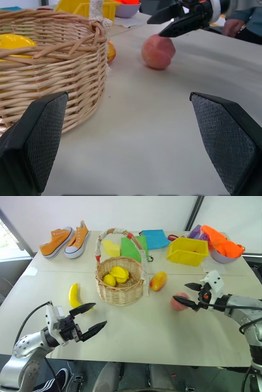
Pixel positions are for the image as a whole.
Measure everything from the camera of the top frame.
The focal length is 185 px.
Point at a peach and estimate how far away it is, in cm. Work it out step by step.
Position in the image: (158, 51)
Edge pixels: (152, 68), (163, 37)
Apparent size = √((163 − 152)² + (68 − 37)²) = 33 px
Real size ≈ 6.3 cm
Depth = focal length × real size / apparent size = 185 × 6.3 / 33 = 35.3 cm
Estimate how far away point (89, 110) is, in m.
0.213
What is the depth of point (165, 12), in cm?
36.5
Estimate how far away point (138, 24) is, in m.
0.670
